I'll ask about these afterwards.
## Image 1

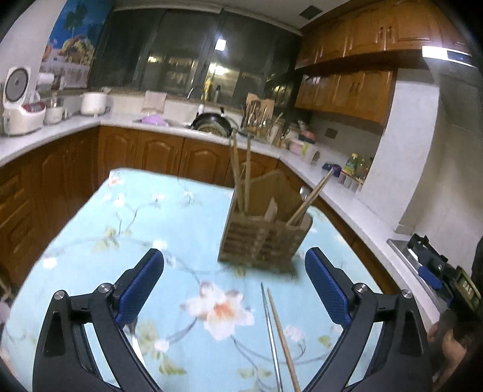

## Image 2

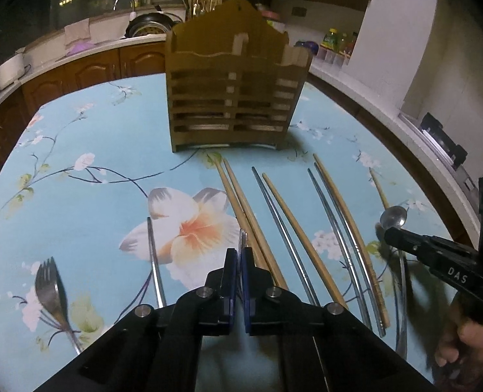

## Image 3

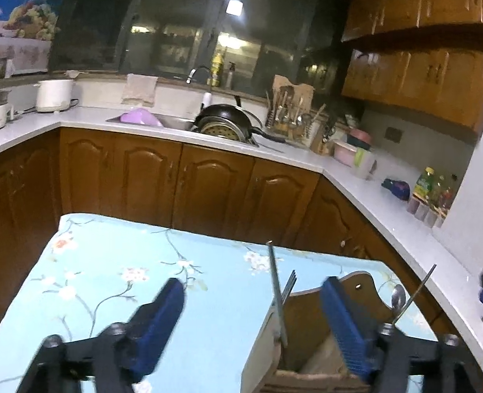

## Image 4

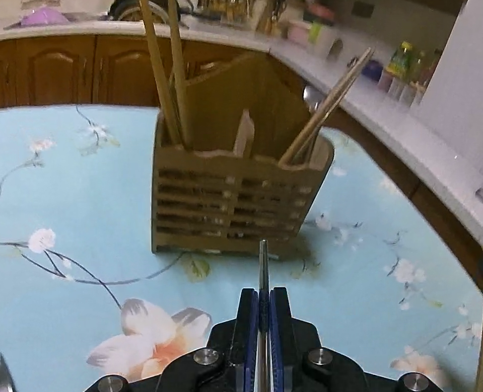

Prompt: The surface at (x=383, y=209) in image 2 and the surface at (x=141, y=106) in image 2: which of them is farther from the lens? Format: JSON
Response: {"answer": "surface at (x=141, y=106) in image 2"}

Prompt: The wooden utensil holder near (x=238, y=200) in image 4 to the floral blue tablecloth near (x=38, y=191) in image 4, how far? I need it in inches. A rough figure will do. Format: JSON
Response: {"answer_in": 10}

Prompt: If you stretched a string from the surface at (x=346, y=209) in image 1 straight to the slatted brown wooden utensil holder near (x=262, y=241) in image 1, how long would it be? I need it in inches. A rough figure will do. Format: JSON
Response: {"answer_in": 21}

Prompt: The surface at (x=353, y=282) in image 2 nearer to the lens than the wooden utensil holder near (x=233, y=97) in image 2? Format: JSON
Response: {"answer": true}

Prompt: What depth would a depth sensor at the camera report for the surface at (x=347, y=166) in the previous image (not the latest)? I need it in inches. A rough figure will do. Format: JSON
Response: {"answer_in": 58}

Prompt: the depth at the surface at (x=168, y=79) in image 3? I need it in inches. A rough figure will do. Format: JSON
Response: {"answer_in": 57}

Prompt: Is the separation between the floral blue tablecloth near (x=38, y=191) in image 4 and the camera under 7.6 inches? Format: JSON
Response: {"answer": false}

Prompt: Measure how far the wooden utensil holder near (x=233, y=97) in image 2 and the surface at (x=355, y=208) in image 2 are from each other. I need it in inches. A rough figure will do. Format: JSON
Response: {"answer_in": 7}

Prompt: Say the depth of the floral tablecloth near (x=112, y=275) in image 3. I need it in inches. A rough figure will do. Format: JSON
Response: {"answer_in": 13}

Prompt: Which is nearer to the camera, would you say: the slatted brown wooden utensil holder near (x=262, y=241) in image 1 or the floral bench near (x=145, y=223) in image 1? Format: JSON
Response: {"answer": "slatted brown wooden utensil holder"}

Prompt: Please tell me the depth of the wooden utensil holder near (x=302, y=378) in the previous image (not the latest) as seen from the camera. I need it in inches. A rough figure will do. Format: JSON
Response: {"answer_in": 6}

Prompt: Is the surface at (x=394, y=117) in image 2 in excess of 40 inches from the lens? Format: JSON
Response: {"answer": false}

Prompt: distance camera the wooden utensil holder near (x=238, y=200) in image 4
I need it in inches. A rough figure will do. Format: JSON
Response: {"answer_in": 11}

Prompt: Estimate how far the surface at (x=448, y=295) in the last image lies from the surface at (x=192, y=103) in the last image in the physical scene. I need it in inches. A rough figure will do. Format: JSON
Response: {"answer_in": 15}

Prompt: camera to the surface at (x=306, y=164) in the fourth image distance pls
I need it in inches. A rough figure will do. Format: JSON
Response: {"answer_in": 10}

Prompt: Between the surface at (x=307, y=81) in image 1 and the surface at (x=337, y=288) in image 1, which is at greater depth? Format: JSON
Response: {"answer": "surface at (x=307, y=81) in image 1"}

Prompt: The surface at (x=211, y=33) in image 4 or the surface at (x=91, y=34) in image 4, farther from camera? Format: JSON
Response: {"answer": "surface at (x=211, y=33) in image 4"}

